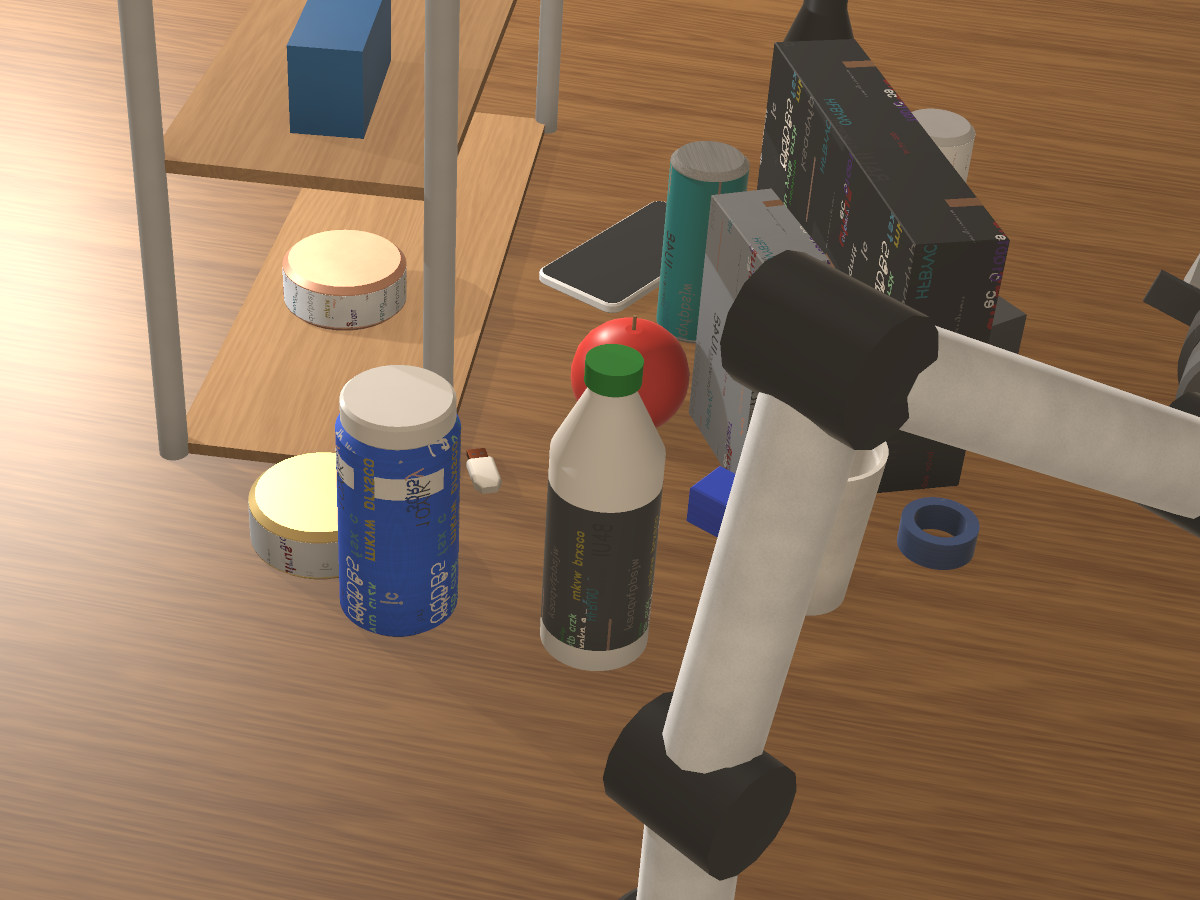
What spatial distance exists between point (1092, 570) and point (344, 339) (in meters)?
0.514

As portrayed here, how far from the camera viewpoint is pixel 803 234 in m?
1.150

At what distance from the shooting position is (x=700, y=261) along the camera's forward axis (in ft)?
4.287

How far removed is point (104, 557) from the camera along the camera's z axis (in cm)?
112.7

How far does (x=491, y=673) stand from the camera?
3.498 ft

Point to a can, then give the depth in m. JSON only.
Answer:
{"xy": [689, 228], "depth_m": 1.295}

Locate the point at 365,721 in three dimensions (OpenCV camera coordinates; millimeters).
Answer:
(-125, 145, 1030)

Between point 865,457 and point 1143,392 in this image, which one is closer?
point 865,457

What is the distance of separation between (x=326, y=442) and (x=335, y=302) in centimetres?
12.9

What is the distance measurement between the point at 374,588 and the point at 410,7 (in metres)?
0.431

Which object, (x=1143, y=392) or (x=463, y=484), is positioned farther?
(x=1143, y=392)

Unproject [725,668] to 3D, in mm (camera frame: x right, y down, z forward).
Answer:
(50, 87, 773)

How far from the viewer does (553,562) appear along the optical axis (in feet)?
3.427

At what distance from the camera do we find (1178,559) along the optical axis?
1.185 metres

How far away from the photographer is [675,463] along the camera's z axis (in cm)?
123.4

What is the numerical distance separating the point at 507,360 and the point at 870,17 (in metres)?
0.695

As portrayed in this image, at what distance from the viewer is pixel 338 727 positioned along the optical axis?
1025 millimetres
